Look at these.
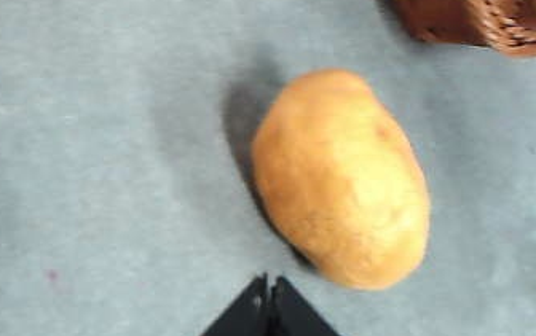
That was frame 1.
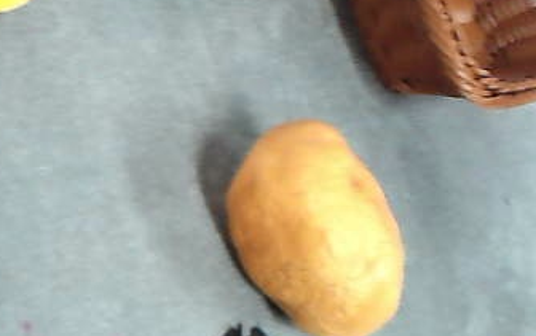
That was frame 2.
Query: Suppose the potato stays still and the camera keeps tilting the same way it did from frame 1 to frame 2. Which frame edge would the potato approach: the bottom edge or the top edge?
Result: the bottom edge
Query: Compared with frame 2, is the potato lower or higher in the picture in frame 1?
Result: higher
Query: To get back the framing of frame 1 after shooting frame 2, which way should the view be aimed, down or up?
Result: down
